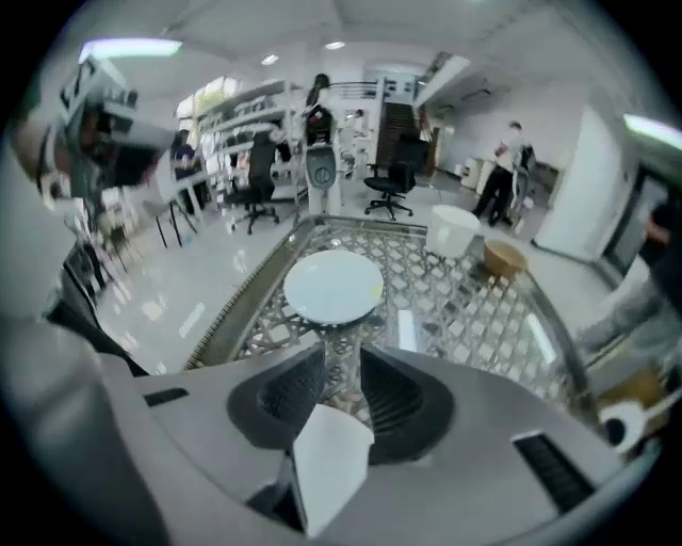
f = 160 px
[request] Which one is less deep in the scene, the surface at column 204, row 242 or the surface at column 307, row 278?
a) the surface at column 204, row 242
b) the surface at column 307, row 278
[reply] b
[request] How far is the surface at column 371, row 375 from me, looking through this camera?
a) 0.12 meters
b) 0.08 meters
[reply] b
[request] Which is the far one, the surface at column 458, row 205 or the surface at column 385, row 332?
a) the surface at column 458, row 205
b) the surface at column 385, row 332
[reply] a
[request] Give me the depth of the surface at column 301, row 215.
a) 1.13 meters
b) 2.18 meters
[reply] b
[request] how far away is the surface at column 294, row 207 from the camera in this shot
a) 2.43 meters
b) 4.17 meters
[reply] a
